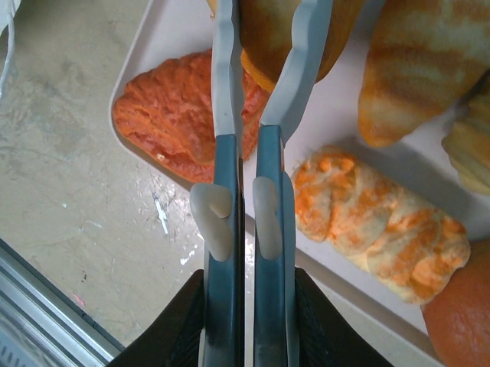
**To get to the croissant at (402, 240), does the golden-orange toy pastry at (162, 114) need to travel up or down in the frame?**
down

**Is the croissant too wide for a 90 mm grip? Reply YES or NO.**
NO

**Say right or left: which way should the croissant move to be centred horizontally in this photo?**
left

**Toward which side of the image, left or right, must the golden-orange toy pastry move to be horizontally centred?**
right

